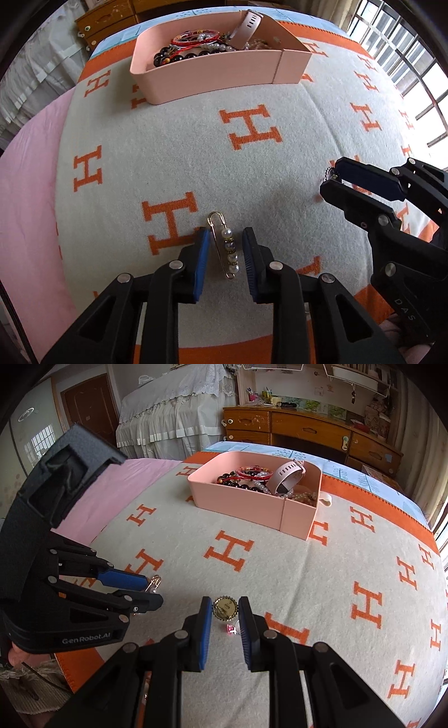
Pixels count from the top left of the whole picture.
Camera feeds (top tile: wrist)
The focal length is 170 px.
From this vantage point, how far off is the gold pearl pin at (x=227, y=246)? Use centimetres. 12.3 centimetres
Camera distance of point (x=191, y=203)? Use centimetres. 13.2 centimetres
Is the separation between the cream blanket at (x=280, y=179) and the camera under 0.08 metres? no
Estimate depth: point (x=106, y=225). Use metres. 0.128 metres
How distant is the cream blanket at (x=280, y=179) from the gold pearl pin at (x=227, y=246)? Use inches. 2.7 inches
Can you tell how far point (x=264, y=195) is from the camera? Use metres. 0.133 metres
